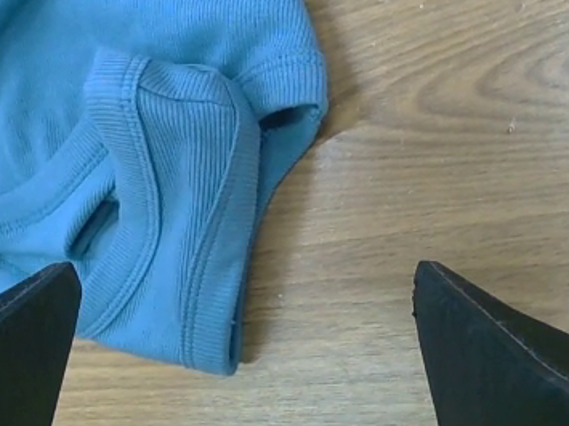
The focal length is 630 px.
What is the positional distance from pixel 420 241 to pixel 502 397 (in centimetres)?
12.2

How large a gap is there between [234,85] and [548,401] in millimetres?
156

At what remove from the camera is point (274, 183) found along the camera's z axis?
233 mm

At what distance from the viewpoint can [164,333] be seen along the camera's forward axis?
0.236 m

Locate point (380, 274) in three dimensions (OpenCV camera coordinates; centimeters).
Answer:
(3.4, 2.1, 22.2)

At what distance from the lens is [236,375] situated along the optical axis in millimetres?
246

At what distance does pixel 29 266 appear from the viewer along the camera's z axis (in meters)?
0.281

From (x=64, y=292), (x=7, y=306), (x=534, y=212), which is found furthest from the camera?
(x=534, y=212)

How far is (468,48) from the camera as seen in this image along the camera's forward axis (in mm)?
208

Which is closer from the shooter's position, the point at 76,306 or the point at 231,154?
the point at 76,306

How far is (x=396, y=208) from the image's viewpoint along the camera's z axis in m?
0.219

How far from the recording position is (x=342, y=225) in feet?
0.743

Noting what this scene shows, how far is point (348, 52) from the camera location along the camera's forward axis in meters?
0.224

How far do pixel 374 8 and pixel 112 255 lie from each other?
0.136 metres

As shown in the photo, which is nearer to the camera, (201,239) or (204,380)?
(201,239)

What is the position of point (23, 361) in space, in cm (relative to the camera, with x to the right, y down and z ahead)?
(-4.9, 2.8, 11.7)

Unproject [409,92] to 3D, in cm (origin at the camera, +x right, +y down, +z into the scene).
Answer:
(4.3, -4.2, 21.6)

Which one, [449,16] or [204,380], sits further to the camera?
[204,380]

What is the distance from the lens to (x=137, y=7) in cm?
23.2

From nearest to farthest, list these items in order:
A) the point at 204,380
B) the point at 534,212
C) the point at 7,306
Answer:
the point at 7,306
the point at 534,212
the point at 204,380

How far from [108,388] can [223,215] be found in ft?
0.363

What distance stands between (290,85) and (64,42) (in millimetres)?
104

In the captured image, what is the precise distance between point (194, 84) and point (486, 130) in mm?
96
